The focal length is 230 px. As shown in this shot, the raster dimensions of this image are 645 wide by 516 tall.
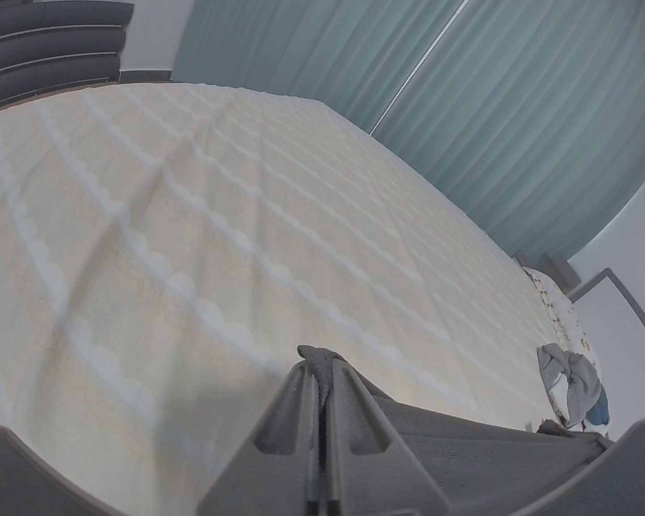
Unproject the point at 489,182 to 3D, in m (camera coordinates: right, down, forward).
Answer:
(1.006, -0.444, 1.165)

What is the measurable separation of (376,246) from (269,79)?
148.9 centimetres

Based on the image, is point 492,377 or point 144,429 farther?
point 492,377

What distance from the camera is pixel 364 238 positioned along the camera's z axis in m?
0.341

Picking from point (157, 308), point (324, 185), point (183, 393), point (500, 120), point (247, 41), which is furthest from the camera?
point (247, 41)

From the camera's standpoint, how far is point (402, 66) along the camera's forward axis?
976 mm

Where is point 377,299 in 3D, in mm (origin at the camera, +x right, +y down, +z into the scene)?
(65, 49, 269)

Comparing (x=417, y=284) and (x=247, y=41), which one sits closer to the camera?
(x=417, y=284)

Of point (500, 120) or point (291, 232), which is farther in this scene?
point (500, 120)

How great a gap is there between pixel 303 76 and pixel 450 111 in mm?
880

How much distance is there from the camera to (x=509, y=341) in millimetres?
403

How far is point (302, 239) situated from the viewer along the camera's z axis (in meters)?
0.267

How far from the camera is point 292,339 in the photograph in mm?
184

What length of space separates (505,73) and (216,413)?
1642 millimetres

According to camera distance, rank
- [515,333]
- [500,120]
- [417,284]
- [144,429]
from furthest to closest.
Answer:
[500,120]
[515,333]
[417,284]
[144,429]

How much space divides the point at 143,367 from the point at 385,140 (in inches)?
56.35

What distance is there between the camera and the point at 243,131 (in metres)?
0.373

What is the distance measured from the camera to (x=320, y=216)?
0.318 m

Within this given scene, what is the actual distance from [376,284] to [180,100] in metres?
0.475

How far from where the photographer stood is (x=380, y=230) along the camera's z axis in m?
0.384

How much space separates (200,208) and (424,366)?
294mm

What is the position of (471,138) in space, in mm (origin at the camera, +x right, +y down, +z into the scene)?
(843, -664, 1070)

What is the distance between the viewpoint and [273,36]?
105.2 centimetres
